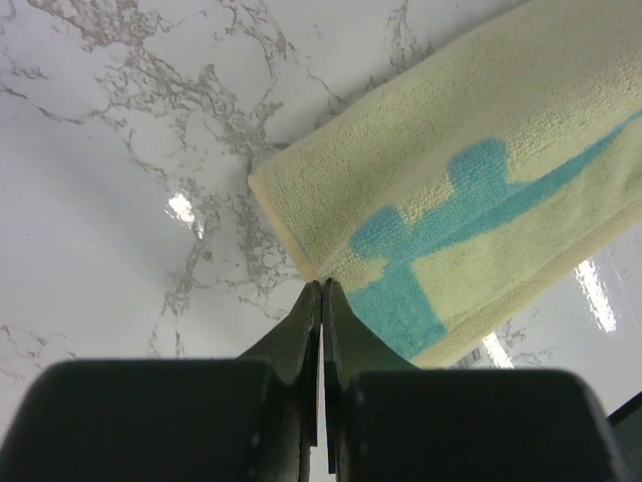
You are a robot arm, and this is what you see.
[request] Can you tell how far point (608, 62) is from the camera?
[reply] roughly 155 mm
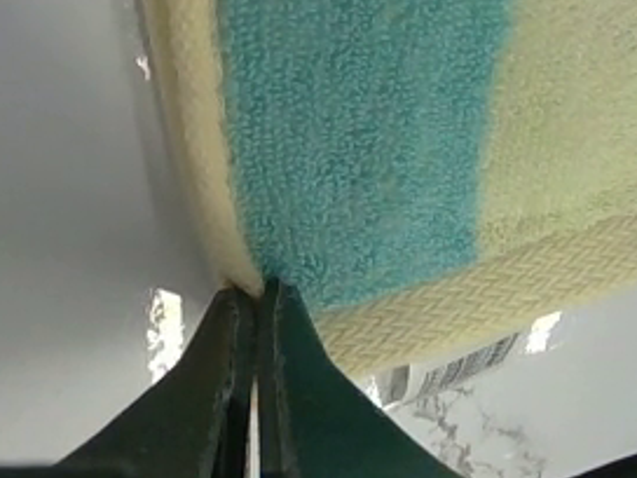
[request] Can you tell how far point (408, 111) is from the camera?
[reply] roughly 143 mm
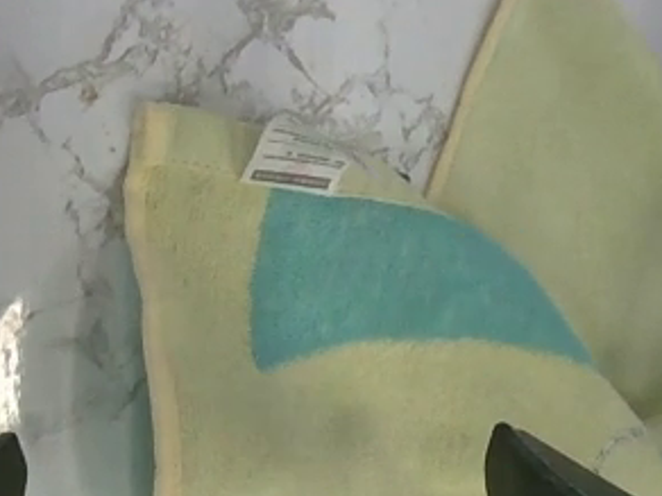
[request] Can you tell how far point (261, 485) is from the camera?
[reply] roughly 244 mm
